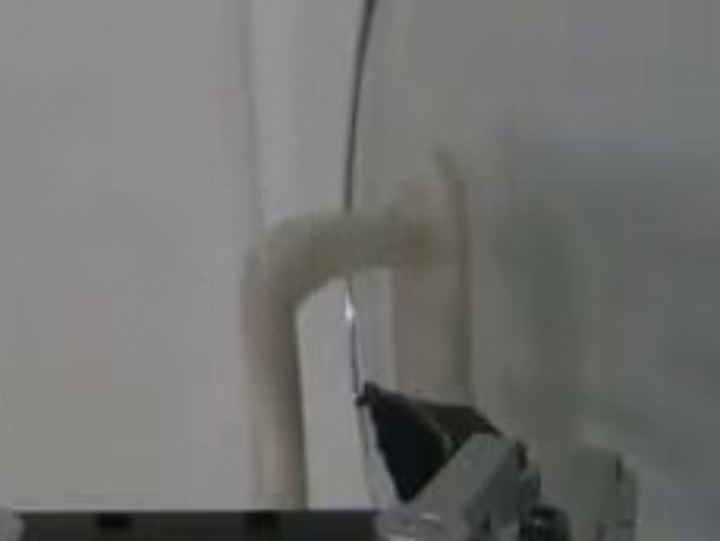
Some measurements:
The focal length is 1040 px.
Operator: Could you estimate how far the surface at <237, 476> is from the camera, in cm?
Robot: 55
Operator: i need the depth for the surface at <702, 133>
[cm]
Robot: 20
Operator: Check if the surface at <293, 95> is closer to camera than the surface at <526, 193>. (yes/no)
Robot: no
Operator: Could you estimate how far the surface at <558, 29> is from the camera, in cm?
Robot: 24
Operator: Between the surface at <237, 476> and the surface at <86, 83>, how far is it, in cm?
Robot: 22
